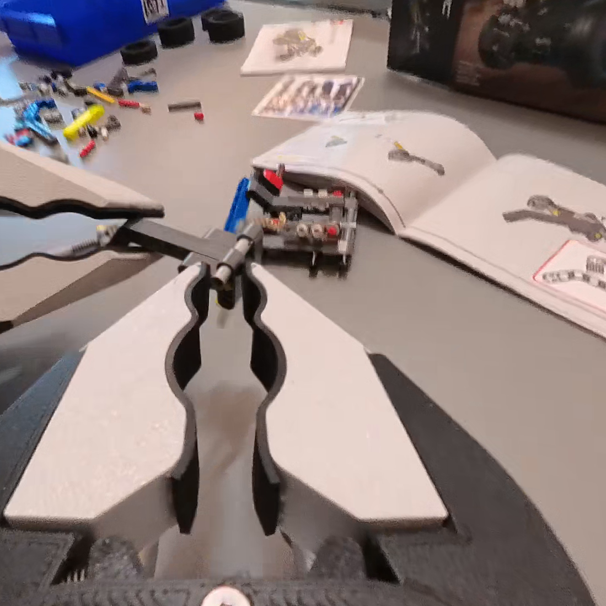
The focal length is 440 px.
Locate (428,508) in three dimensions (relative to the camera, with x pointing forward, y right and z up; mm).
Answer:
(69, 17, -30)

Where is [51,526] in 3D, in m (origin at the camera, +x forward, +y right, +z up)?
(0.057, -0.036, -0.032)

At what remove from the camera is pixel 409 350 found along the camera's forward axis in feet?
0.711

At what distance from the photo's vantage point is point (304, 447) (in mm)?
75

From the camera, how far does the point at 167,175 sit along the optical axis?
12.96 inches

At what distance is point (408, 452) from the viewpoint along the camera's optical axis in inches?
3.03

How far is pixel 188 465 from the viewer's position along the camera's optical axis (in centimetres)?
6.9

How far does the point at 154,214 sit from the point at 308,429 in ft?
0.414

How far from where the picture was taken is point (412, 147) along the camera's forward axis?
0.987 ft

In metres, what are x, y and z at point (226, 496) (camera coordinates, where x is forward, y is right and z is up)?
(0.169, -0.031, -0.075)

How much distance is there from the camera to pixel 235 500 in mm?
168

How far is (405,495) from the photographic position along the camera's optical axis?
0.070 metres

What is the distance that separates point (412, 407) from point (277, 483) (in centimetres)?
3.0

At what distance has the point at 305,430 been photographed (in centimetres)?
7.8

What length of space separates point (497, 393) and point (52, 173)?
19.6 centimetres

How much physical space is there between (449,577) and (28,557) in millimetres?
55
